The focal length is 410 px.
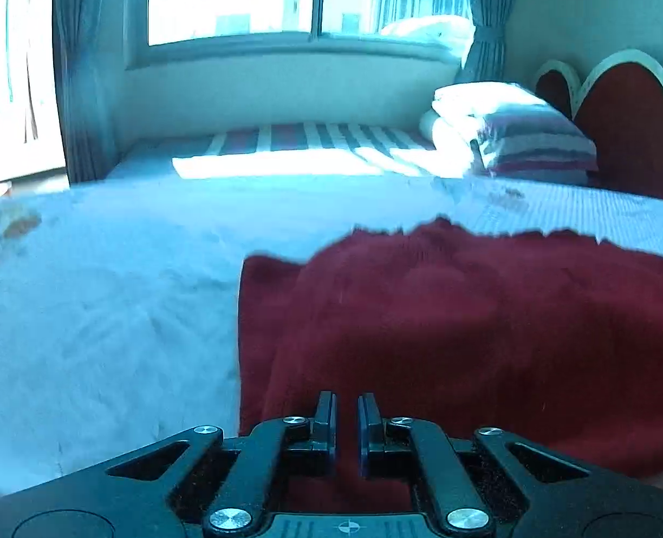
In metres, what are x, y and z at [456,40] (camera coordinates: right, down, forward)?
(0.633, -1.220, 1.816)

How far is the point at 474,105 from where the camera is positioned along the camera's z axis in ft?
4.510

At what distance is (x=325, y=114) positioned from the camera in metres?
1.834

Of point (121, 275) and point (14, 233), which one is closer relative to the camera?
point (121, 275)

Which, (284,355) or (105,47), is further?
(105,47)

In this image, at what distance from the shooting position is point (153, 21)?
5.057 feet

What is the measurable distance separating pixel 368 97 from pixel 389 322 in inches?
71.73

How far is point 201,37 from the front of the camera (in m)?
1.588

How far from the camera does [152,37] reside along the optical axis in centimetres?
158.2

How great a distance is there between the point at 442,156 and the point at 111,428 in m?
1.543

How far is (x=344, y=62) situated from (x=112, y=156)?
1.157m

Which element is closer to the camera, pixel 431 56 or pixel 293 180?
pixel 293 180

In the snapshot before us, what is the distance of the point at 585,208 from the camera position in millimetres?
492

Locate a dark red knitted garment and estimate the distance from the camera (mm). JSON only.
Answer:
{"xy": [485, 321], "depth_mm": 204}

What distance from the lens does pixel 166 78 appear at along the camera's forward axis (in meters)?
1.609

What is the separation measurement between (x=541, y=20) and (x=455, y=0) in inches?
18.02

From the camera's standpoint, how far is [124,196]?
0.449 m

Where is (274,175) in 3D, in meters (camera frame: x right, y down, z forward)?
(-0.072, -0.119, 0.504)
